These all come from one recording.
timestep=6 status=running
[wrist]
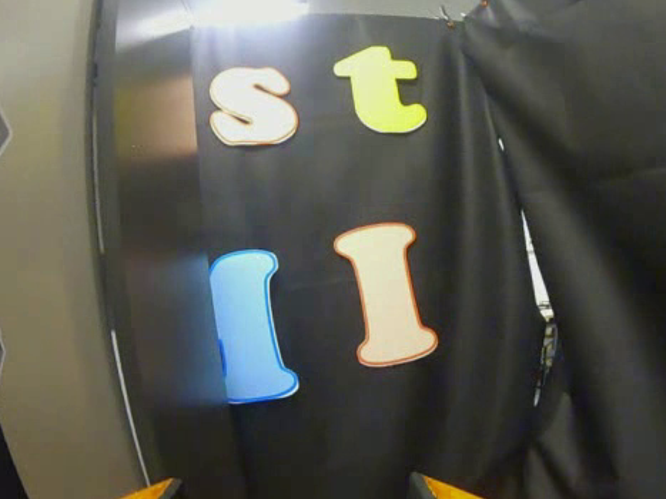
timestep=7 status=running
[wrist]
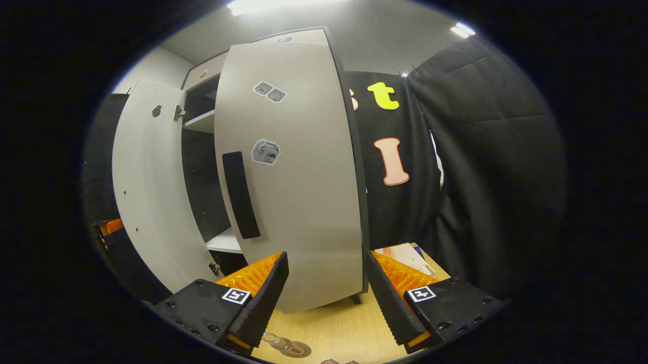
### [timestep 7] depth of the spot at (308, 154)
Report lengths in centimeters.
Approx. 29.7 cm

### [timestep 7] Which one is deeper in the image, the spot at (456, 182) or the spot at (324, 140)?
The spot at (456, 182)

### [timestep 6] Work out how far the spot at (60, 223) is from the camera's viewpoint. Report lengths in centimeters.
Approx. 24.9 cm

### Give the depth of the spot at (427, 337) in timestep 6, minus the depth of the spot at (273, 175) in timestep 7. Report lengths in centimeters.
59.7 cm

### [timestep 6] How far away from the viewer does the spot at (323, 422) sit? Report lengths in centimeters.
Approx. 80.6 cm

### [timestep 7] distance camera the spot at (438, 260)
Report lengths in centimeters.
Approx. 74.6 cm

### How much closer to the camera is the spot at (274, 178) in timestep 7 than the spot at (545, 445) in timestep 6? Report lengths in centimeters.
51.0 cm

